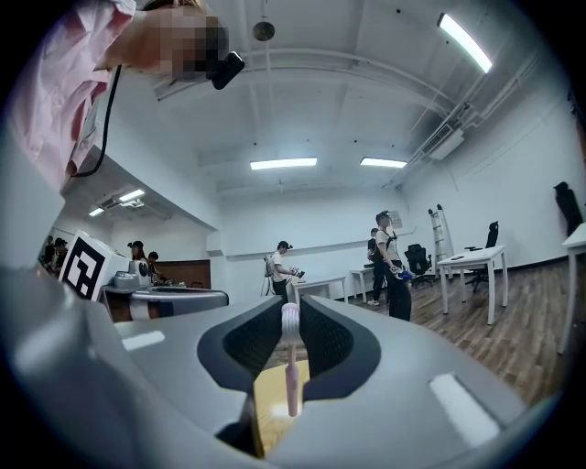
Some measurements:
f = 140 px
Compute the depth of pixel 223,214 in camera coordinates. Its depth is about 345 centimeters.
Guess how far pixel 294,256 is from the lens. Maybe 335 centimeters.
Pixel 294,256 to pixel 286,142, how far? Just about 254 centimeters.
Work out how far pixel 286,142 is from the camera's viewpoint. Looks like 247 centimeters.
Of pixel 344,170 and pixel 325,136, which is a longer way from the camera? The more distant is pixel 344,170.
What's the length of the vector from pixel 366,238 to pixel 325,136? About 271 centimeters, straight-line.
